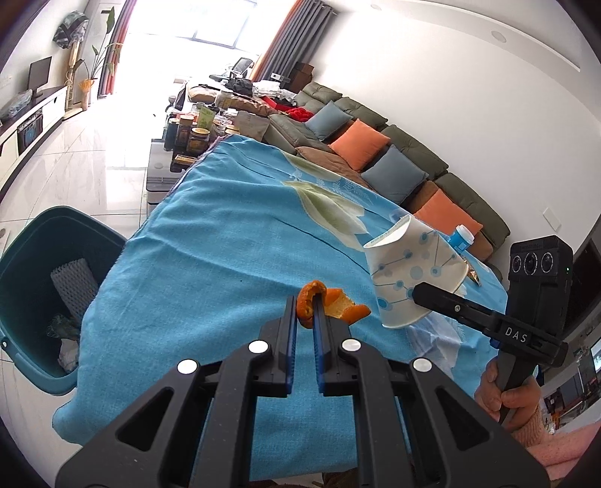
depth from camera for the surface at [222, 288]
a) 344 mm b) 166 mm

b)

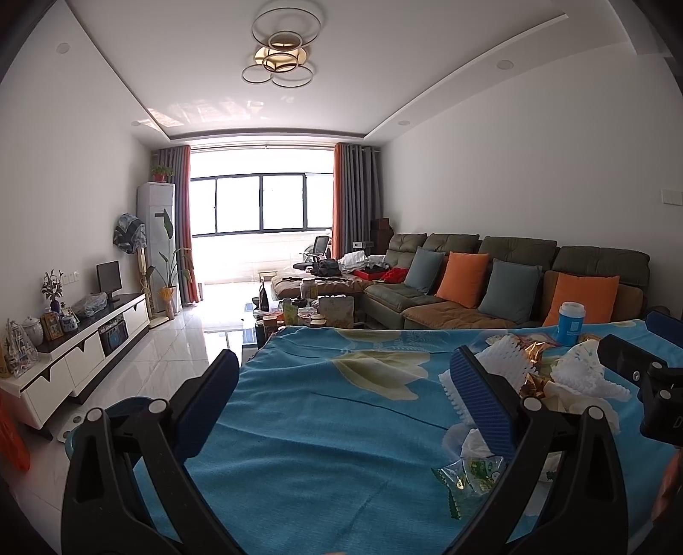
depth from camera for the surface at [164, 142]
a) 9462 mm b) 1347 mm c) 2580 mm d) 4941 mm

c)

